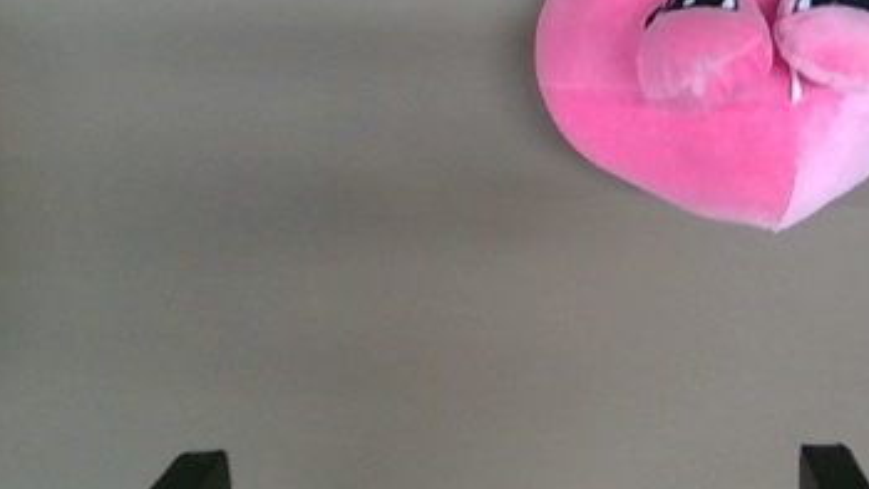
Does the hand's line of travel pass the toy seen at (743,43) at a distance of 2 in or less? no
Measured only along the gripper's pointing direction, how far away from the fingertips is the toy seen at (743,43)? 6.9 in
